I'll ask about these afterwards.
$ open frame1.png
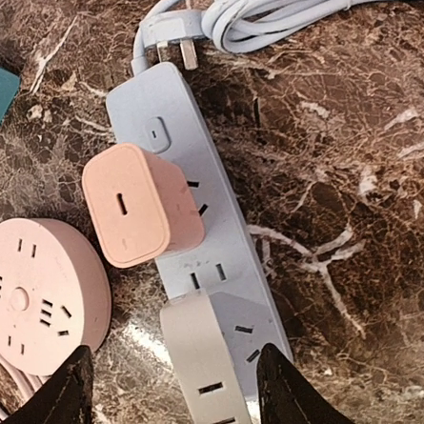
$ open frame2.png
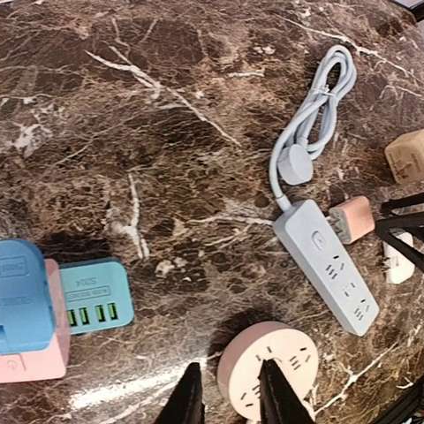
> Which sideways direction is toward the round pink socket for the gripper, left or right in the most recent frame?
Right.
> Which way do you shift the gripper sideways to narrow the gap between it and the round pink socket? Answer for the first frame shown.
Left.
